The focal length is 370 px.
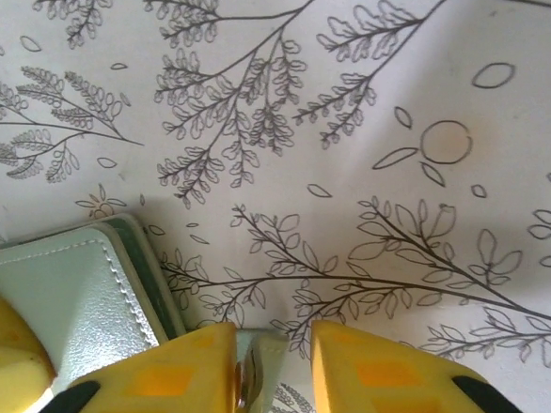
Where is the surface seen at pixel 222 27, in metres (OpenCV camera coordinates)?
(-0.011, -0.038, 0.078)

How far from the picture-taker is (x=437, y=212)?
0.252 ft

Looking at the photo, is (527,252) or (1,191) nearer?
(527,252)

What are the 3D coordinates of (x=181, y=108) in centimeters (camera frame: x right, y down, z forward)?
(-2.3, -2.4, 8.8)

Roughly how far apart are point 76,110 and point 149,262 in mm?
47

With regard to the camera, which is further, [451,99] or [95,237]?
[95,237]

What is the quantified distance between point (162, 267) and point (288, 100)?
0.064 metres

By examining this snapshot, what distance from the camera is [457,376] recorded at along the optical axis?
6.4cm

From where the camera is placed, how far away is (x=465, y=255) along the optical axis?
0.256 feet

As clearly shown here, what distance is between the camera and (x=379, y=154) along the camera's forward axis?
0.251 feet

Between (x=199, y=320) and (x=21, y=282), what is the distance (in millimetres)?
59

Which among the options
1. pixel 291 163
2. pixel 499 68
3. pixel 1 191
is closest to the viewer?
pixel 499 68

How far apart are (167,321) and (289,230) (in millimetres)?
47

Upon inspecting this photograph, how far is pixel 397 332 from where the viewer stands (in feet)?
0.299

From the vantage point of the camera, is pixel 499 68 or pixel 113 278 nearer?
pixel 499 68

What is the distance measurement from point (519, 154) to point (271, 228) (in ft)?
0.179

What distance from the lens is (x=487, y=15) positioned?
6.2cm

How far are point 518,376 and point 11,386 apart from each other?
138 millimetres

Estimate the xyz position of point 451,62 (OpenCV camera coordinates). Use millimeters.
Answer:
(32, -26, 66)

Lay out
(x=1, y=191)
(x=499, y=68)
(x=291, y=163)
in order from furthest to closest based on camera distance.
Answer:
(x=1, y=191), (x=291, y=163), (x=499, y=68)

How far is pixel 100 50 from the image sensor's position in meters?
0.090

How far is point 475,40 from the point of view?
64 millimetres

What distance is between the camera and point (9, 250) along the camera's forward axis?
0.113 metres
